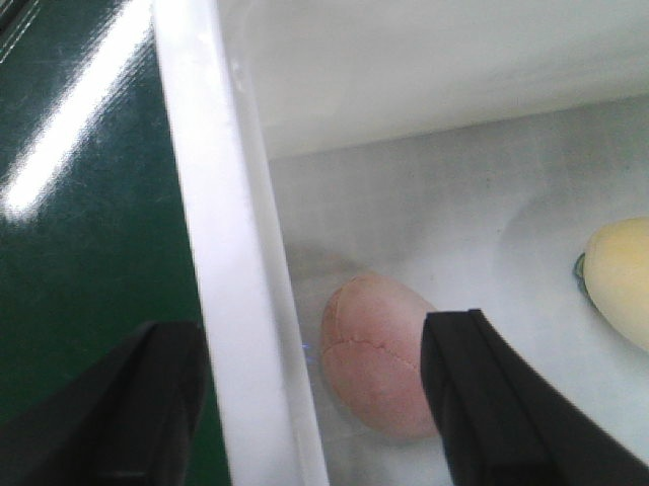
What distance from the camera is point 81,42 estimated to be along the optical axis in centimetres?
34.3

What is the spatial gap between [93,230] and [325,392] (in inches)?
7.09

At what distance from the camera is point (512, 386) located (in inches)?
3.22

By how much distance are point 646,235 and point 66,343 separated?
35.4 centimetres

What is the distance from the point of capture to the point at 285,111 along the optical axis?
0.23m

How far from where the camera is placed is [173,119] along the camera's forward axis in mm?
114

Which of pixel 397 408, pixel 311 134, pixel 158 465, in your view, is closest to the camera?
pixel 158 465

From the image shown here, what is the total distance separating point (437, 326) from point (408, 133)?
0.789ft

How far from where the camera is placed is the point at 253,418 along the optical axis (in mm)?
107

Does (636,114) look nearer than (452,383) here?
No

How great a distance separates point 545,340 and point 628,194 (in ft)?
0.39

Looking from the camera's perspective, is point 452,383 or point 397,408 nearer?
point 452,383

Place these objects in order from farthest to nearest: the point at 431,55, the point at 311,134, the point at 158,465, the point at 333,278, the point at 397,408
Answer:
the point at 333,278, the point at 311,134, the point at 397,408, the point at 431,55, the point at 158,465

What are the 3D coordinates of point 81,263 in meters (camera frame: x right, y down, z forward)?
(-0.146, 0.027, 0.322)

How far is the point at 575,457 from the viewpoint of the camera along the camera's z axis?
0.219 feet

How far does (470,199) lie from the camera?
0.34 metres

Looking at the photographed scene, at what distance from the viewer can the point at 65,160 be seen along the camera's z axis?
1.086ft

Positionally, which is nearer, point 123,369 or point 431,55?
point 123,369

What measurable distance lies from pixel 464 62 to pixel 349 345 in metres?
0.14

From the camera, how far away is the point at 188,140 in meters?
0.12

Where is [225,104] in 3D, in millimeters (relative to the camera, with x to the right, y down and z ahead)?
(-20, -27, 115)

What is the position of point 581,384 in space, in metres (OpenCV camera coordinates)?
(0.178, 0.108, 0.334)
